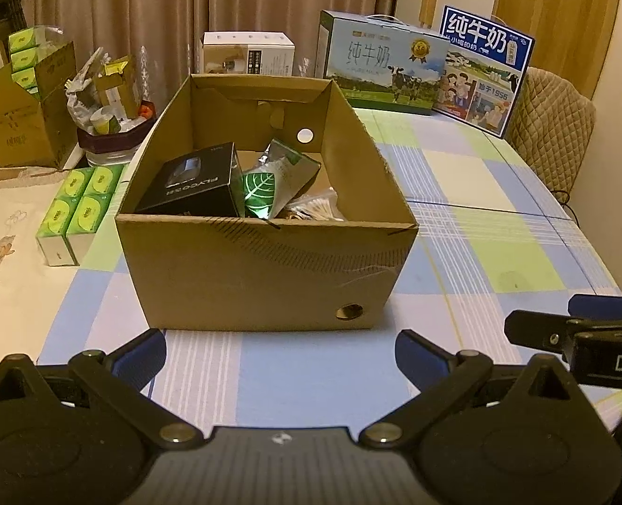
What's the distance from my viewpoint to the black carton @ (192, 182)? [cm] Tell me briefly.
I'd say 26.4 centimetres.
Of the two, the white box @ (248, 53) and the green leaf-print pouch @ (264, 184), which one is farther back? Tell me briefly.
The white box is the farther one.
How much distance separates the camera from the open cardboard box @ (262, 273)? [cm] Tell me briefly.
About 25.3 centimetres from the camera.
